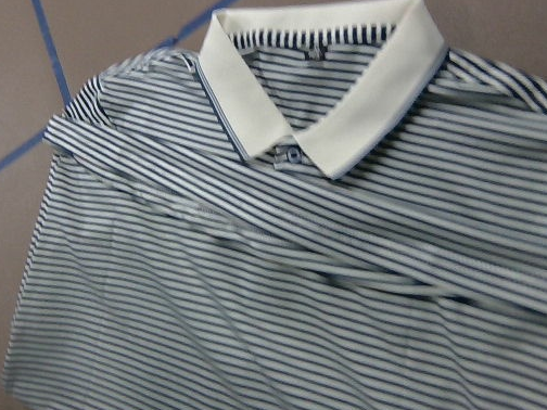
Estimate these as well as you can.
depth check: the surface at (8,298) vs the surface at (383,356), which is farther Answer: The surface at (8,298).
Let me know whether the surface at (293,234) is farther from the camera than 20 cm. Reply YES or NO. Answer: YES.
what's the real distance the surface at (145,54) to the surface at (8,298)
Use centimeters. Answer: ~26.8 cm.
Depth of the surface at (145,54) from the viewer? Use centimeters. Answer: ~42.9 cm.
